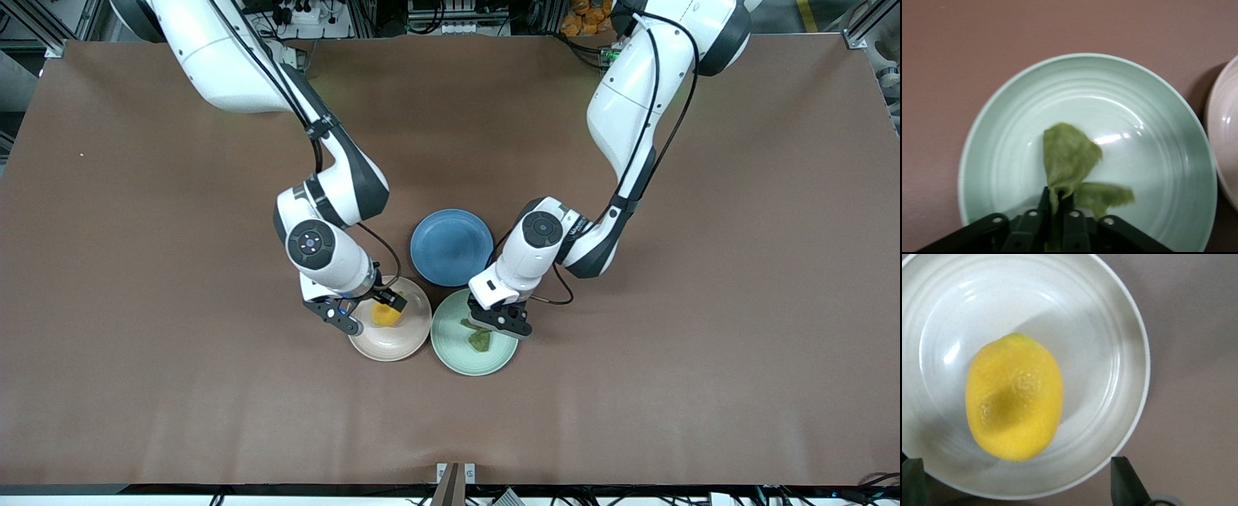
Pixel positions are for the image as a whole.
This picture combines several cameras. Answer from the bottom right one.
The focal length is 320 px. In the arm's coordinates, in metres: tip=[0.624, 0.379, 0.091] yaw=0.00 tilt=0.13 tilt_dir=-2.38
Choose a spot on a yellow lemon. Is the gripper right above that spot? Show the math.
Yellow lemon: pixel (1014, 397)
Spot straight below the gripper: (1022, 444)
Offset right in the picture ≈ -0.004 m
Offset up in the picture ≈ 0.029 m
Picture right, in the arm's axes = (cos(yaw), sin(yaw)) = (cos(0.00), sin(0.00)) = (1.000, 0.000)
Picture up, in the arm's axes = (-sin(yaw), cos(yaw)) = (0.000, 1.000)
Move = offset right × picture right + offset up × picture up = -0.004 × (1.000, 0.000) + 0.029 × (0.000, 1.000) = (-0.004, 0.029) m
Target = tip + move = (0.624, 0.379) + (-0.004, 0.029) = (0.620, 0.408) m
Distance to move = √((-0.004)² + 0.029²) = 0.029 m
Lined up (within 0.02 m)? 0.029 ≥ 0.02, so no
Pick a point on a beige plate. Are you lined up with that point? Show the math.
Beige plate: pixel (1085, 311)
Spot straight below the gripper: (1022, 444)
Offset right in the picture ≈ 0.038 m
Offset up in the picture ≈ 0.070 m
Picture right, in the arm's axes = (cos(yaw), sin(yaw)) = (cos(0.00), sin(0.00)) = (1.000, 0.000)
Picture up, in the arm's axes = (-sin(yaw), cos(yaw)) = (0.000, 1.000)
Move = offset right × picture right + offset up × picture up = 0.038 × (1.000, 0.000) + 0.070 × (0.000, 1.000) = (0.038, 0.070) m
Target = tip + move = (0.624, 0.379) + (0.038, 0.070) = (0.662, 0.449) m
Distance to move = √(0.038² + 0.070²) = 0.080 m
Lined up (within 0.02 m)? 0.080 ≥ 0.02, so no
